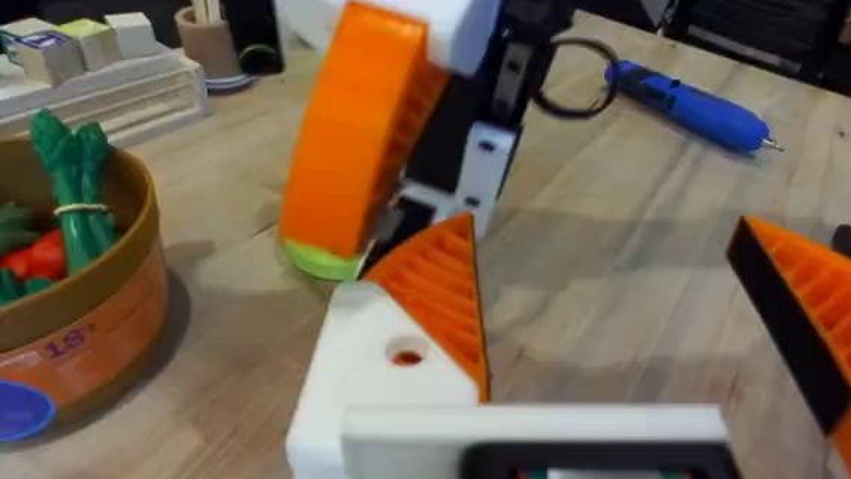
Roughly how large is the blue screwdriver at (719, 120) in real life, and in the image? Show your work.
Real size ≈ 21.9 cm
Edge pixels: (610, 66), (780, 151)
Size in pixels = √((780 - 610)² + (151 - 66)²) = 190 px
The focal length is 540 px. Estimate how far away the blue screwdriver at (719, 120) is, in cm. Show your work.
Depth = focal length · real size / size in pixels = 540 · 21.9 / 190 = 62.2 cm
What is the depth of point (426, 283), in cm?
12.7
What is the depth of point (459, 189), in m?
0.229
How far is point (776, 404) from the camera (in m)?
0.348
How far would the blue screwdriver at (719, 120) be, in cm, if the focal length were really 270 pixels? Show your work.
Depth = focal length · real size / size in pixels = 270 · 21.9 / 190 = 31.1 cm
